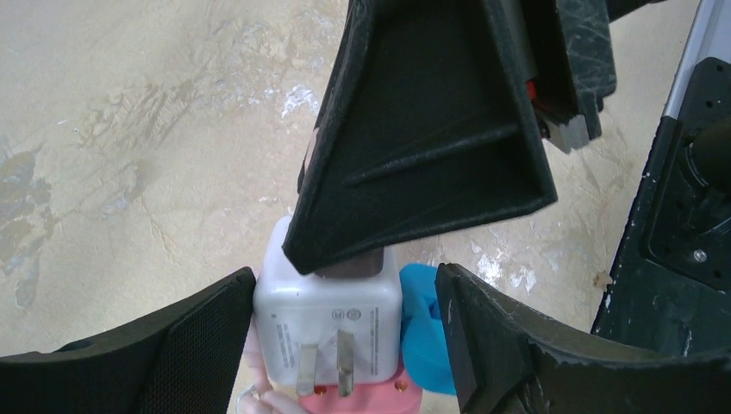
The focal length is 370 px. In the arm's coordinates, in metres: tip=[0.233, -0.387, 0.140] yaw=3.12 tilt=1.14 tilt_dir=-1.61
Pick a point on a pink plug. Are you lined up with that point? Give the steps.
Pink plug: pixel (389, 397)
Where the gripper would land, going straight down: (351, 270)
Error right in the picture ≈ 0.016 m
Error up in the picture ≈ -0.050 m
Picture right, in the arm's axes = (cos(yaw), sin(yaw)) = (cos(3.12), sin(3.12)) = (-1.000, 0.022)
Picture up, in the arm's axes = (-sin(yaw), cos(yaw)) = (-0.022, -1.000)
Move = error right × picture right + error up × picture up = 0.016 × (-1.000, 0.022) + (-0.050) × (-0.022, -1.000) = (-0.015, 0.050) m
New position = tip + move = (0.233, -0.387) + (-0.015, 0.050) = (0.218, -0.337) m
Length of the move = √((-0.015)² + 0.050²) = 0.052 m
Lined up (within 0.02 m)? 0.052 ≥ 0.02, so no
